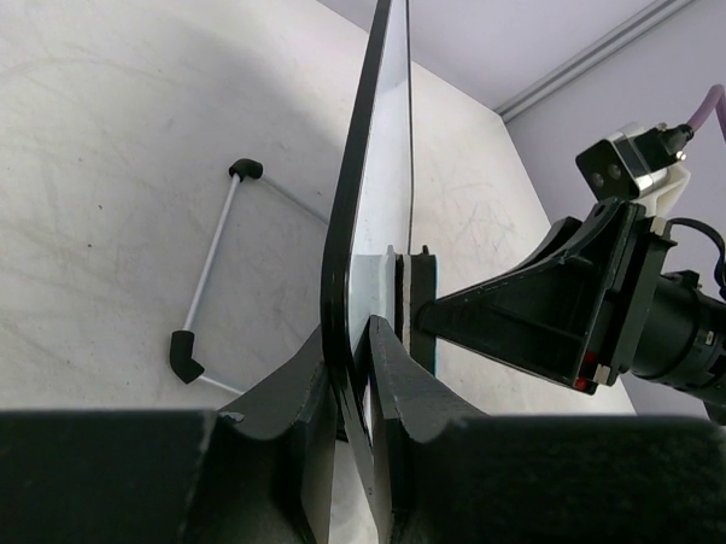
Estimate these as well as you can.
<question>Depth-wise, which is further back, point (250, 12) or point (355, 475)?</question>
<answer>point (250, 12)</answer>
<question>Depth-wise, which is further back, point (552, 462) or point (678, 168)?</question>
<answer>point (678, 168)</answer>
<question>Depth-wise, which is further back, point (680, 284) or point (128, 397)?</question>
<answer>point (680, 284)</answer>
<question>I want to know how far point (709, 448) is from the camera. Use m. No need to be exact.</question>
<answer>0.03 m</answer>
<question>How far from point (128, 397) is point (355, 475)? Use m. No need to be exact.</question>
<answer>0.14 m</answer>
